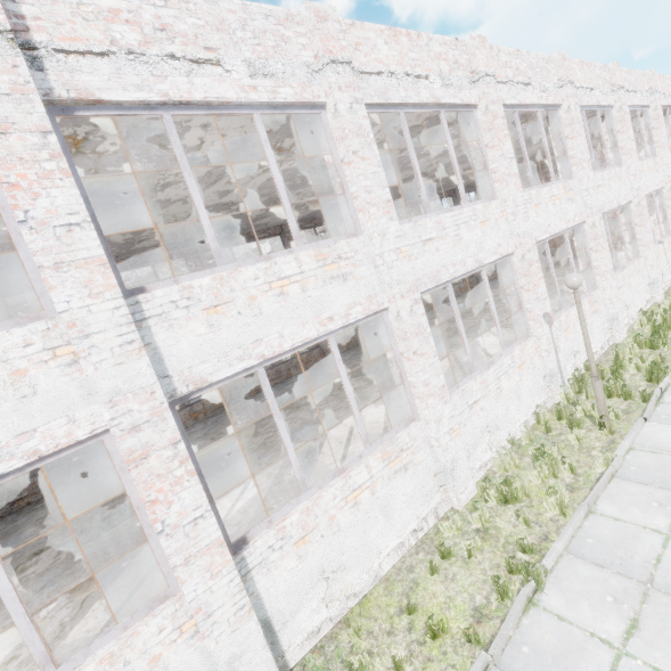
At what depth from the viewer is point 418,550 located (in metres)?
6.31

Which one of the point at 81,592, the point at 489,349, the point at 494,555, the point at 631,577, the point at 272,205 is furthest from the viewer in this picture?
the point at 272,205

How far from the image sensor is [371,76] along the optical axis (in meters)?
6.52

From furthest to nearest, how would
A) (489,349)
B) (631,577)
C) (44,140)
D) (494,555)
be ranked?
(489,349) → (494,555) → (631,577) → (44,140)

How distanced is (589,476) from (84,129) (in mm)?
9937

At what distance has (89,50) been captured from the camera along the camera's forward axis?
13.4 ft

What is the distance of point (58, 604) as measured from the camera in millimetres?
6110

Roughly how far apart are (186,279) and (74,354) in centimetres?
149

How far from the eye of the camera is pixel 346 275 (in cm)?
596

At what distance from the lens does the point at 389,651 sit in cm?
486

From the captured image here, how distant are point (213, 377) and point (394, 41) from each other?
706cm

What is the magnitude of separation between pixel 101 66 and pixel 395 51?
5249mm

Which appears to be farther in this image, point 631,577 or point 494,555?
point 494,555

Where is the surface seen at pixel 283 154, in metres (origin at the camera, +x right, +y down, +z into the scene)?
(-1.21, -4.17, 8.37)

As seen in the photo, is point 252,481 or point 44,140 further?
point 252,481

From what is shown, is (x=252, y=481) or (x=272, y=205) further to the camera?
(x=272, y=205)

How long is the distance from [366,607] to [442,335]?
36.8 feet

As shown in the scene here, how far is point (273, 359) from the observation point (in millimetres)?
5284

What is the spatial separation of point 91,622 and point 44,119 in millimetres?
6714

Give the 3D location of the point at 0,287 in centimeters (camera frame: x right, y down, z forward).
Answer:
(-1038, -149, 1129)

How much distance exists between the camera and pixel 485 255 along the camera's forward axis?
8.19m

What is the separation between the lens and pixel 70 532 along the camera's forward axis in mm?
8585

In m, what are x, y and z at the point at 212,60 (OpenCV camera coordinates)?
(-1.66, -3.70, 4.89)
